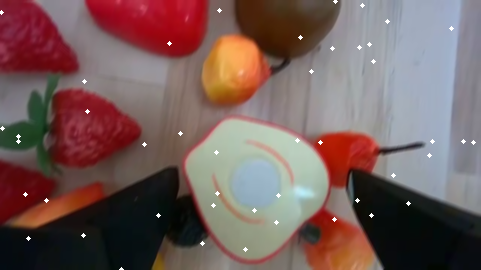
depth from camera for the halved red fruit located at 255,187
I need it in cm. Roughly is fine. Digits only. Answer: 9
